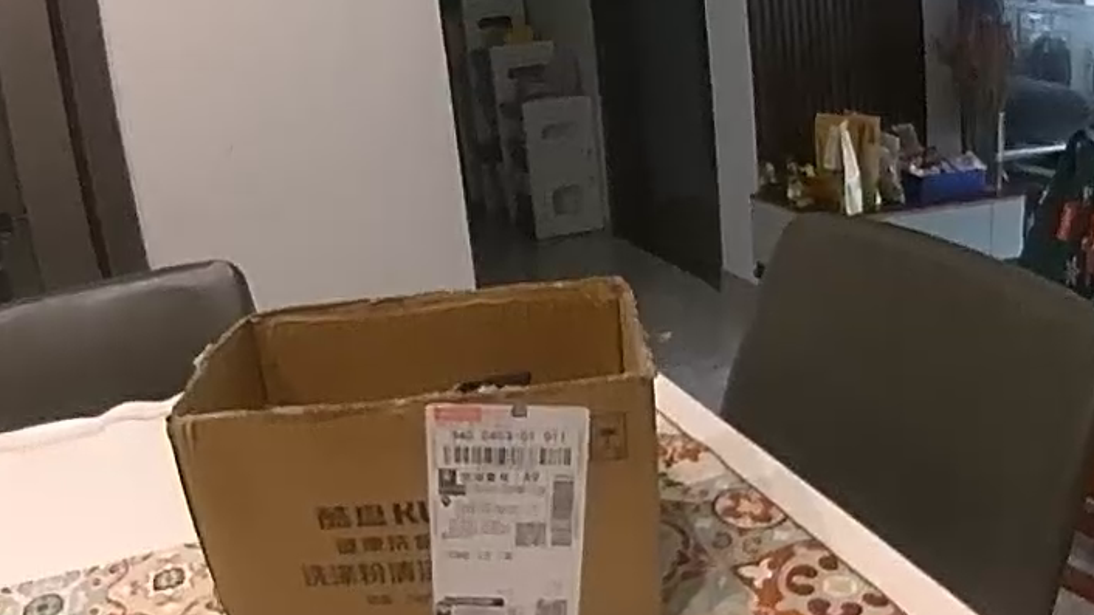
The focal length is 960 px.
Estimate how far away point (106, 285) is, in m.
0.900
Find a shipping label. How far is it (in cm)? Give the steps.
Pixel: (507, 516)
Endpoints: (428, 514), (584, 519)
Span in the image = sqrt((584 - 428)**2 + (519 - 514)**2) = 156 px
Physical span ~ 7.3 cm
Distance = focal length * physical span / span in the image = 960 * 7.3 / 156 = 44.9 cm
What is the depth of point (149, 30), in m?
1.433
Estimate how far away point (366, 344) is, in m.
0.563
